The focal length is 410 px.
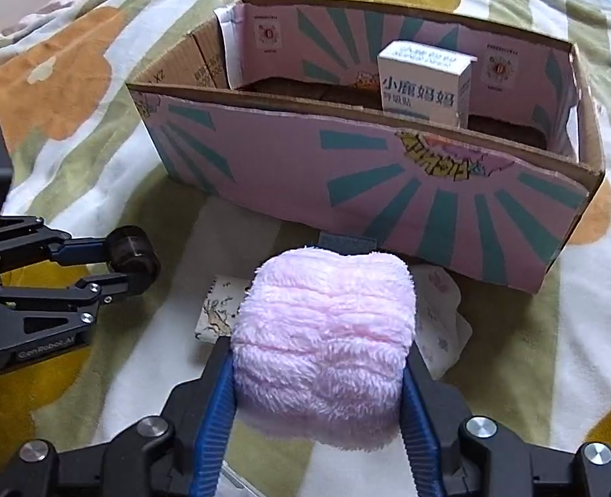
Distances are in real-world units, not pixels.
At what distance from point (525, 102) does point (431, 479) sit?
0.33 metres

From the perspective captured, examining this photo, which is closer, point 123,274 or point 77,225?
point 123,274

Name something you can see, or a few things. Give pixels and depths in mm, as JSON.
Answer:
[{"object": "fluffy pink roll", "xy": [326, 338], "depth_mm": 108}]

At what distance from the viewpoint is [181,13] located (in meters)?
0.48

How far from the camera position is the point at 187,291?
287 mm

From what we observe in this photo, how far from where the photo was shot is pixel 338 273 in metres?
0.12

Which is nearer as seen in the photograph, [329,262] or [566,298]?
[329,262]

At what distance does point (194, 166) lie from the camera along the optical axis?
12.25 inches

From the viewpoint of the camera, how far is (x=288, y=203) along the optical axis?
28.4cm

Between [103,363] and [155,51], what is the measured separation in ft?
1.25

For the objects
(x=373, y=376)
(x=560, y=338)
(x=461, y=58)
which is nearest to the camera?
(x=373, y=376)

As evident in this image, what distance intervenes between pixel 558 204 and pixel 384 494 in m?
0.18

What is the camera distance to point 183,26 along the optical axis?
1.531 ft

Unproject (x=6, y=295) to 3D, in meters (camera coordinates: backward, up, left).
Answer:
(-0.173, -0.025, 0.158)

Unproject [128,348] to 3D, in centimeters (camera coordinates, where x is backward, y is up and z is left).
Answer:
(-26.4, -7.1, 12.6)

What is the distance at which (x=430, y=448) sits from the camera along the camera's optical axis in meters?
0.07

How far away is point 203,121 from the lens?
0.845 feet

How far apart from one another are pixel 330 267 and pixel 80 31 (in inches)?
23.27
